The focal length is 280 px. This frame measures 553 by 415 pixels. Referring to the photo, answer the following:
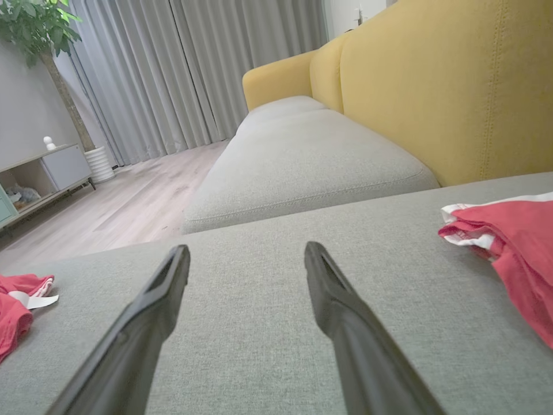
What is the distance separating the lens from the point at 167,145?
362.9 centimetres

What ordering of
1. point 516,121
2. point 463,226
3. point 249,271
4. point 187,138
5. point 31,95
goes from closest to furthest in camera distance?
point 463,226
point 249,271
point 516,121
point 31,95
point 187,138

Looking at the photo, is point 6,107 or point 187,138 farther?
point 187,138

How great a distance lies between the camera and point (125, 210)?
1.90 meters

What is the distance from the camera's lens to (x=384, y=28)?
0.85 m

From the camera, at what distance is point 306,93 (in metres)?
2.62

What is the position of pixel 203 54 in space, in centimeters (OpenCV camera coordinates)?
(-82.5, -172.1, 326.3)

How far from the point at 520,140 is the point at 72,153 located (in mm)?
3115

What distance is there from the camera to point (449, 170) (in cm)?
60.0

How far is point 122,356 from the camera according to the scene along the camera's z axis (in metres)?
0.06

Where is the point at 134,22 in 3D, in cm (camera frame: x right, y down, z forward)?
(-156.1, -203.9, 309.8)

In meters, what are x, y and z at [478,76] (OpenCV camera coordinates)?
(0.319, -0.207, 0.498)

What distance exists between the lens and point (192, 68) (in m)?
3.31

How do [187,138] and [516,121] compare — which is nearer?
[516,121]

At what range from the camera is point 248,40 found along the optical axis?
10.618ft

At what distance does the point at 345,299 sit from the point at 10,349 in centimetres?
37.0

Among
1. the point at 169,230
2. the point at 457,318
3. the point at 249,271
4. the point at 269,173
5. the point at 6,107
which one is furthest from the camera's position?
the point at 6,107

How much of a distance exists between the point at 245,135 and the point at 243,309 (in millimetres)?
1089

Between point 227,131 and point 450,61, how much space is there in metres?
3.25

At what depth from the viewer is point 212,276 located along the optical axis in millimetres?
309

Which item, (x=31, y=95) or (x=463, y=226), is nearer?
(x=463, y=226)

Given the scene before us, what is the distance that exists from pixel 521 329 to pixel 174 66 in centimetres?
378.1

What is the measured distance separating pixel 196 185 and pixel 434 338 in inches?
79.29
